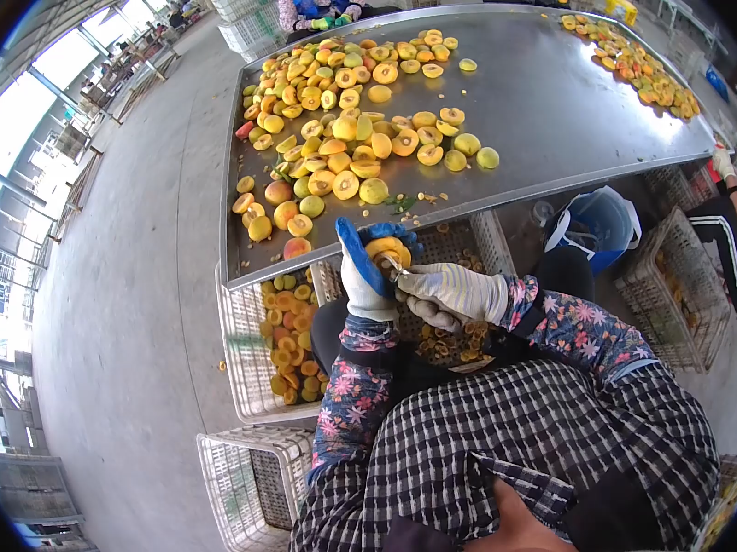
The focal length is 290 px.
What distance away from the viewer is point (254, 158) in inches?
32.21

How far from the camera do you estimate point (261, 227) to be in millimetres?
653

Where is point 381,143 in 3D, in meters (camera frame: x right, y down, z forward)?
(0.030, -0.306, 0.607)

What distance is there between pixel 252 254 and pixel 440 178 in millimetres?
502

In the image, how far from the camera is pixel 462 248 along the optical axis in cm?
98.2

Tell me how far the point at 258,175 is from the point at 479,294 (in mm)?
729

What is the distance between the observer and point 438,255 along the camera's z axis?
99.9cm

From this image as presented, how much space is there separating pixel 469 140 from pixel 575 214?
22.54 inches

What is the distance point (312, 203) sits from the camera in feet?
2.14

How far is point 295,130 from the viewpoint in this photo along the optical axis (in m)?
0.82

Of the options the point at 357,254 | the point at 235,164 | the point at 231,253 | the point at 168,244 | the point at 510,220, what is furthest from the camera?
the point at 168,244

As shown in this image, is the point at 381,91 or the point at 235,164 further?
the point at 235,164

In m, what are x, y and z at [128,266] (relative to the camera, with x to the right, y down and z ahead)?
(-1.857, -0.088, 1.616)

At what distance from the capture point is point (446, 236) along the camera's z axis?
1.01 m

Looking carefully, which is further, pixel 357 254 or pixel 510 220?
pixel 510 220

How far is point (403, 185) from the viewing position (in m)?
0.64

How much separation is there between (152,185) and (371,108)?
2180 millimetres

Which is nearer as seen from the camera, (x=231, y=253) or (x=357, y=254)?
(x=357, y=254)

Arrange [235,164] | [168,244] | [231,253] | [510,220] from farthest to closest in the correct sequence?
[168,244], [510,220], [235,164], [231,253]

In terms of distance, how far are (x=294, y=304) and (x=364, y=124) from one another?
26.71 inches

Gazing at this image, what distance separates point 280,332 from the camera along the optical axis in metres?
1.02

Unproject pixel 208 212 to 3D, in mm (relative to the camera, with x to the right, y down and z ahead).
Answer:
(-890, -361, 1380)

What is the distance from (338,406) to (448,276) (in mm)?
224
